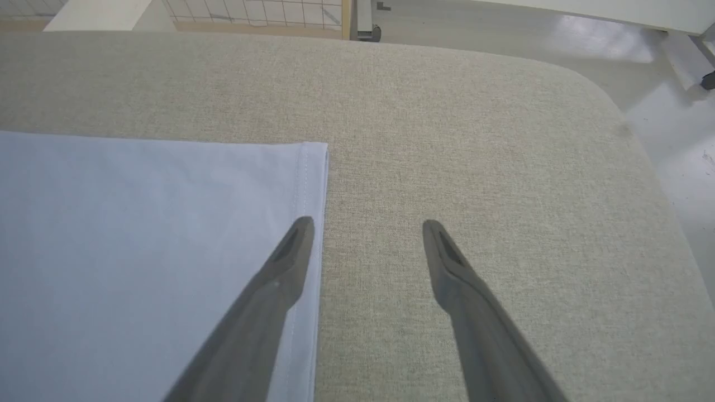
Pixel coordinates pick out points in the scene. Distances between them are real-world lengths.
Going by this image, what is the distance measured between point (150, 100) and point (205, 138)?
0.067 metres

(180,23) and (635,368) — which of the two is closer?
(635,368)

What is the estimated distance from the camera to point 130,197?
0.176 meters

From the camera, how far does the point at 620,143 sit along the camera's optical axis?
24.9 centimetres

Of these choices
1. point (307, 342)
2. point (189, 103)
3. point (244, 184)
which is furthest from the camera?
point (189, 103)

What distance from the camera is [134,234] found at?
166mm

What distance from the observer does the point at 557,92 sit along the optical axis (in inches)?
10.66

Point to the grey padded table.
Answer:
[447,128]

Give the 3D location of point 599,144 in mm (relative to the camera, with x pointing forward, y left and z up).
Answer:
(241, -215, 49)

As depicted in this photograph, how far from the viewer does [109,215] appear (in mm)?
170

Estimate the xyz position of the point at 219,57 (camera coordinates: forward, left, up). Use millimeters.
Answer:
(252, 128, 132)

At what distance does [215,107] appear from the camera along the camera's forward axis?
0.718 ft

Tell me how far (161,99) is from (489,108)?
0.912 ft

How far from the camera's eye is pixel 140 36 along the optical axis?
26.7 centimetres

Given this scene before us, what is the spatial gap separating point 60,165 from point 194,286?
0.140 meters

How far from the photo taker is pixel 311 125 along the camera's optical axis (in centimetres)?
21.6

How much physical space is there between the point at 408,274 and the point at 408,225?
0.107 feet
